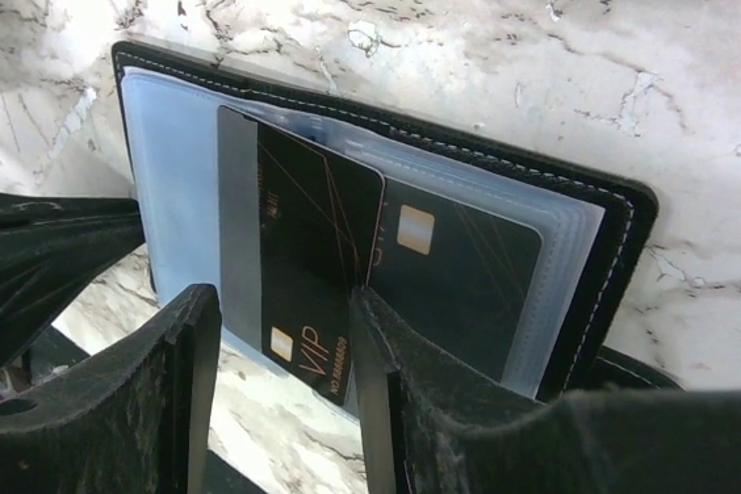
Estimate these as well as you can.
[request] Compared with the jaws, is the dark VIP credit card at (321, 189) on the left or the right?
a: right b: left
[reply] a
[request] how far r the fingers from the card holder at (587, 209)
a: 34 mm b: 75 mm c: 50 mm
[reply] b
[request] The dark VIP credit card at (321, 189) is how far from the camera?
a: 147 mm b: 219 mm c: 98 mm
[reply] a
